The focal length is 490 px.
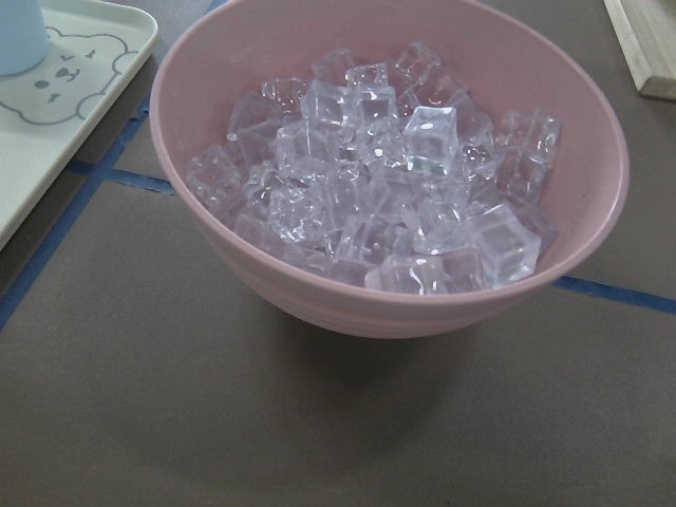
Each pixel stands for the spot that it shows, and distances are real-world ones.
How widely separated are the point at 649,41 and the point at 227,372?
1.428 feet

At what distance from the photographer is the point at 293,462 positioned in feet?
0.700

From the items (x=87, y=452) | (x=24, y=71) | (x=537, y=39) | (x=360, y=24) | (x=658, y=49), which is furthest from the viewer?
(x=658, y=49)

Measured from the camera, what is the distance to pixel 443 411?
23.3cm

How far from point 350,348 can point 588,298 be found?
0.141 metres

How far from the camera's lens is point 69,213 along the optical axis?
27.6 centimetres

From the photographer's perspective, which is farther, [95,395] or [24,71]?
[24,71]

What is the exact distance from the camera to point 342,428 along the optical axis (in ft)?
0.733

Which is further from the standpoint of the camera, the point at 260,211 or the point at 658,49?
the point at 658,49

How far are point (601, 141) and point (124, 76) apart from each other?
290mm

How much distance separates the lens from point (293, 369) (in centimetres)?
23.7

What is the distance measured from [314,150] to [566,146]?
122 mm

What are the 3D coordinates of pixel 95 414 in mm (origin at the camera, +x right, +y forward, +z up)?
(-107, 217, -70)

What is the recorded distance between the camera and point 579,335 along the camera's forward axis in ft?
0.864

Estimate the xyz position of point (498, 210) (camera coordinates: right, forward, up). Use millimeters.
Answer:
(66, 202, 19)

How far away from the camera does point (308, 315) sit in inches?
7.28

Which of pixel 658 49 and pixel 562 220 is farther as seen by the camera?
pixel 658 49

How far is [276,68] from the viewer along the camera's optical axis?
0.888 feet

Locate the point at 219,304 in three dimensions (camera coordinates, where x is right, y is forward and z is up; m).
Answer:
(-0.061, 0.253, -0.025)

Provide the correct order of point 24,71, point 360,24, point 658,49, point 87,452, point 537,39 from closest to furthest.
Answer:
point 87,452
point 537,39
point 360,24
point 24,71
point 658,49

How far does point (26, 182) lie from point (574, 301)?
0.320 metres

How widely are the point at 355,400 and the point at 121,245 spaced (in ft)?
0.493

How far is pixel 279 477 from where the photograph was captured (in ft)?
0.686
